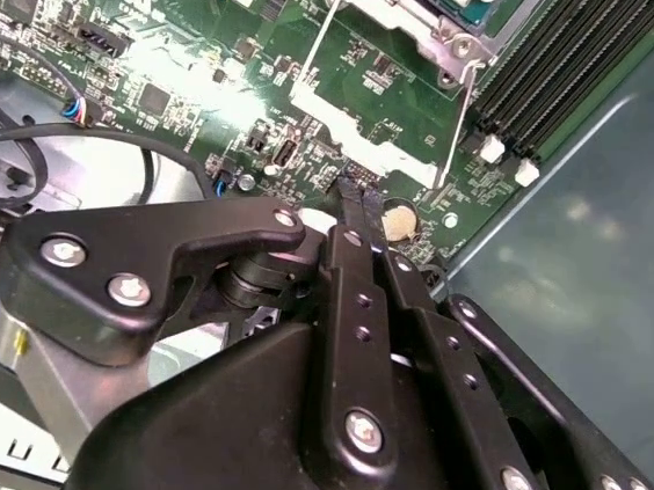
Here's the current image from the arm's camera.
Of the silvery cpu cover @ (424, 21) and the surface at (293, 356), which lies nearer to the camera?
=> surface at (293, 356)
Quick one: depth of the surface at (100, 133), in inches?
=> 7.5
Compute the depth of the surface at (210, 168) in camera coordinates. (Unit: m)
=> 0.211
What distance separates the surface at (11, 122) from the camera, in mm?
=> 189
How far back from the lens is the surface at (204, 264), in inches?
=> 3.8
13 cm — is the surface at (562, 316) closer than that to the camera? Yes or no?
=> No
